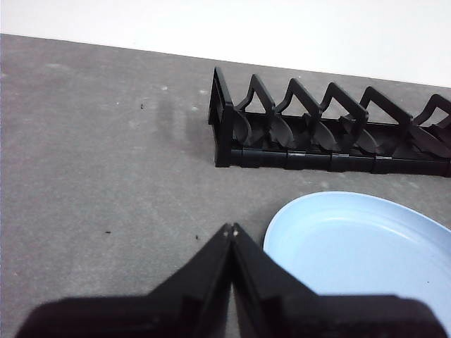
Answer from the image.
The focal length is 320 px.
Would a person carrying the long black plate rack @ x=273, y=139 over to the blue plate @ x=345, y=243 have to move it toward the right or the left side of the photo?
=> right
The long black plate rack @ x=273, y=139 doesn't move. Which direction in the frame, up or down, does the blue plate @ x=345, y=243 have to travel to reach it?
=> up
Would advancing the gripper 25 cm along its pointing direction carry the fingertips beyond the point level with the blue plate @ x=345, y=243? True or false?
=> True.
